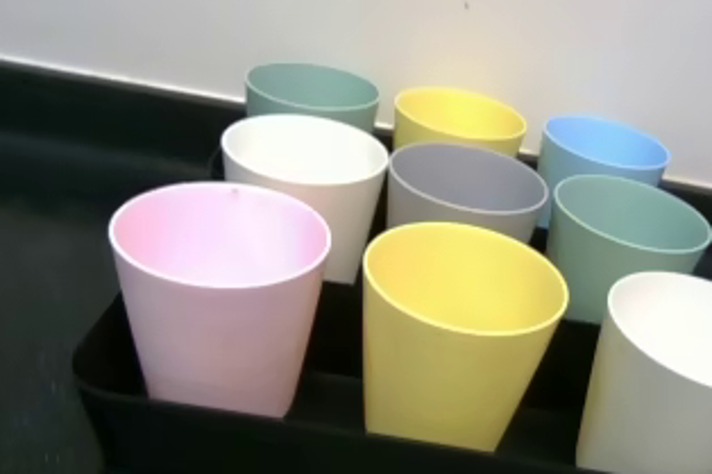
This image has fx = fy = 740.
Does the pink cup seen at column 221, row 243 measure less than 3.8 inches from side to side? yep
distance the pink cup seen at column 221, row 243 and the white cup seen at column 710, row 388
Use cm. 19.6 centimeters
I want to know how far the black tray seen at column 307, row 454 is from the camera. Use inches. 10.5 inches
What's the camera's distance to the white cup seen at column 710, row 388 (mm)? 241 millimeters
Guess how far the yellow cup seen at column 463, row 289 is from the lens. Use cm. 31.2 centimeters
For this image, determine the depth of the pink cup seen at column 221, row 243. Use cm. 29.8 centimeters
